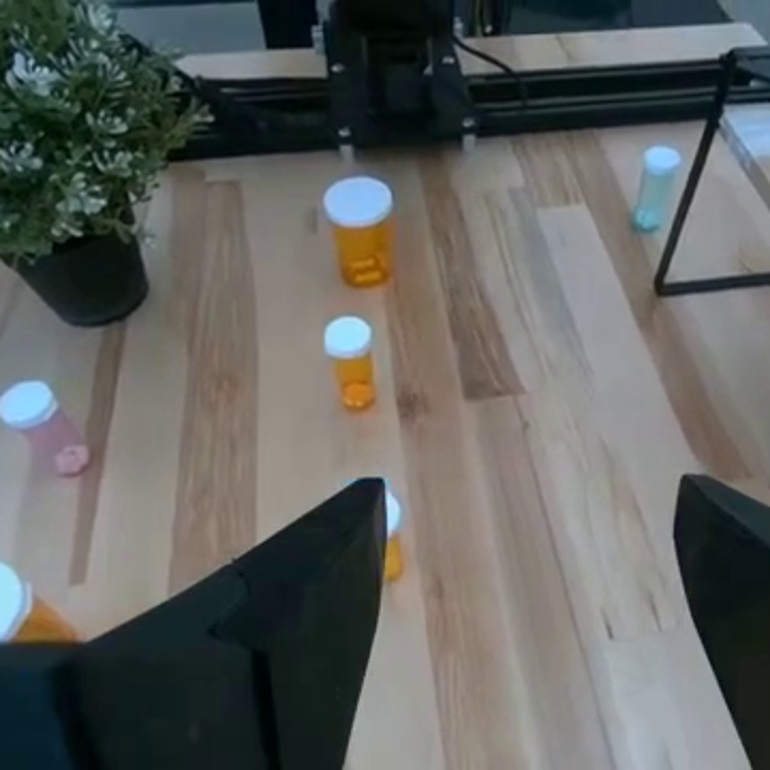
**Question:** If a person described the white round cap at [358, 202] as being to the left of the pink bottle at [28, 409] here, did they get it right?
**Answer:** no

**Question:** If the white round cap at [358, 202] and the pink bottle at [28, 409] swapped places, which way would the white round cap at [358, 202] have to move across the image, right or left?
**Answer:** left

